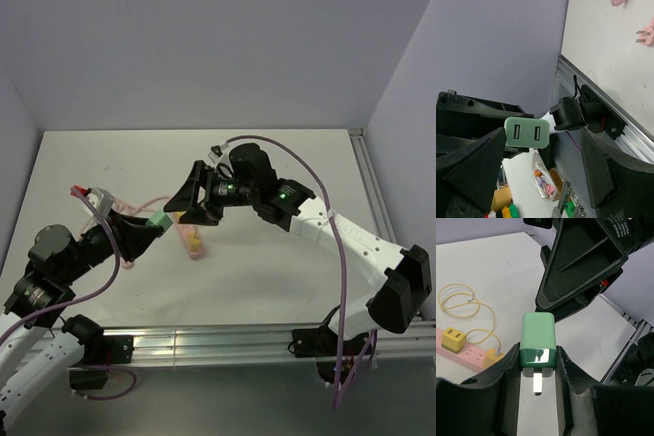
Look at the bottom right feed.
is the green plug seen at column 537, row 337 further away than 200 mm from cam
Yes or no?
no
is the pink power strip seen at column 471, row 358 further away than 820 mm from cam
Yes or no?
no
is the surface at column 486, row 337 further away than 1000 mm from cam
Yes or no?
no
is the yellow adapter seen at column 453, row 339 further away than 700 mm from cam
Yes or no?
no
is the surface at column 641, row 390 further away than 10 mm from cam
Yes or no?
yes
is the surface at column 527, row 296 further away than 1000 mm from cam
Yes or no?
no
